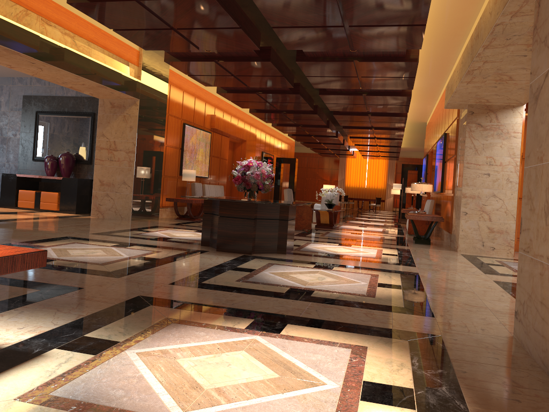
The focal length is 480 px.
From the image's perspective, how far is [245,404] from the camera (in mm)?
2012

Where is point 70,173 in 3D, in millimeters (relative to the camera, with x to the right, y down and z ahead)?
(-5183, -341, 12071)

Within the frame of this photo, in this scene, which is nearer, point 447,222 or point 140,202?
point 447,222

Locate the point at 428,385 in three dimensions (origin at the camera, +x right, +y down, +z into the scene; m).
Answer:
(0.76, 0.98, 2.36)

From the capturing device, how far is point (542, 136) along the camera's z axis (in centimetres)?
301

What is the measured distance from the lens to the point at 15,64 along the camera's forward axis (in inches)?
318

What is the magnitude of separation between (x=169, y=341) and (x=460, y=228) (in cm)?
724

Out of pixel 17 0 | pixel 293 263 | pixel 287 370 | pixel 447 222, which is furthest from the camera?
pixel 447 222

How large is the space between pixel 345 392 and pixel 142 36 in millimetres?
7048

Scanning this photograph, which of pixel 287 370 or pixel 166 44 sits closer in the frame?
pixel 287 370

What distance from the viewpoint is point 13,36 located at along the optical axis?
7110 mm

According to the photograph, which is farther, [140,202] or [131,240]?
[140,202]

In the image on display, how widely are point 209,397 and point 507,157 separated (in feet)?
26.4

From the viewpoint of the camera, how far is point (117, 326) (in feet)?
9.72

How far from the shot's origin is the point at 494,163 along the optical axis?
28.3ft

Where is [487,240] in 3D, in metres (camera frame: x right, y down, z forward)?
(3.87, 0.96, 8.64)

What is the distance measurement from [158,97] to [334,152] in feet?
54.5

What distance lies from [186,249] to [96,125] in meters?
6.85

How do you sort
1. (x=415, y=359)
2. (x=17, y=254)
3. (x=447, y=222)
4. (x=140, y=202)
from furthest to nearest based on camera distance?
(x=140, y=202) → (x=447, y=222) → (x=415, y=359) → (x=17, y=254)

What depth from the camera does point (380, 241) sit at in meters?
9.80

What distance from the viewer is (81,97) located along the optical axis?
12.3 metres

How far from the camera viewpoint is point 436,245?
9.81 m

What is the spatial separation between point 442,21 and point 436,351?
24.0 feet
